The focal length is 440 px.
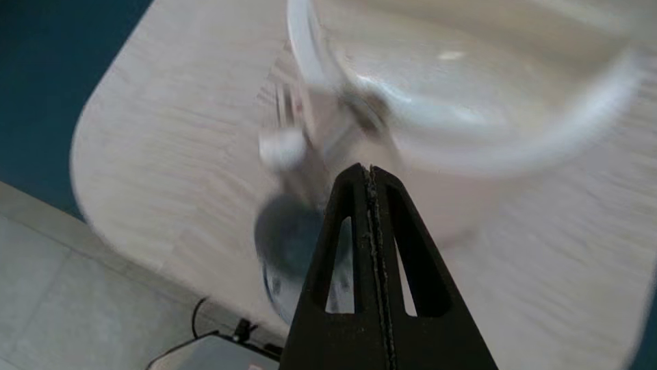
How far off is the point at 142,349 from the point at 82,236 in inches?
15.08

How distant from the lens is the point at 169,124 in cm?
50.4

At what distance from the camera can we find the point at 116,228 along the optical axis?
1.533 feet

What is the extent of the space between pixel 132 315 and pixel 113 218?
34.04 inches

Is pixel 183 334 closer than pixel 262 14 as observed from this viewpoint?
No

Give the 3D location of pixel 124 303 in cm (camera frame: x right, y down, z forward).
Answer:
(-57.3, 33.2, 121.6)

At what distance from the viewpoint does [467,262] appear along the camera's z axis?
1.478ft

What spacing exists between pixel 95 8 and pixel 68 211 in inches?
17.19

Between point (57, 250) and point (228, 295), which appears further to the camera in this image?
point (57, 250)

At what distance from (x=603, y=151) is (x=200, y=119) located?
0.44 m

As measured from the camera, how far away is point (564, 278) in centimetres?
43.8

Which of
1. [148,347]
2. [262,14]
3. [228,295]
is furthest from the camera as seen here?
[148,347]

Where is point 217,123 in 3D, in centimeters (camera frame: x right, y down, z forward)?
(-12.7, -6.9, 50.3)

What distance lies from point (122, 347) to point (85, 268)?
0.25 metres

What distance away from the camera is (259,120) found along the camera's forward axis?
501 mm

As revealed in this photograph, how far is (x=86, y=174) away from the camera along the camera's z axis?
1.606ft

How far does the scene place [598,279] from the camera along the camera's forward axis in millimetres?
434

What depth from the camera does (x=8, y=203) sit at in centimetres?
133.1

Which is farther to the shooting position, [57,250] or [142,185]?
[57,250]

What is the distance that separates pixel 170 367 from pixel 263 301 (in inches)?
24.43

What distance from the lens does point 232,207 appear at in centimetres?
47.1

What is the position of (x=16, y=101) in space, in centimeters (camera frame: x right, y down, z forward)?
(-61.9, -16.4, 86.5)

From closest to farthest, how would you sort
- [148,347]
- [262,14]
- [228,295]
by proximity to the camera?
[228,295]
[262,14]
[148,347]
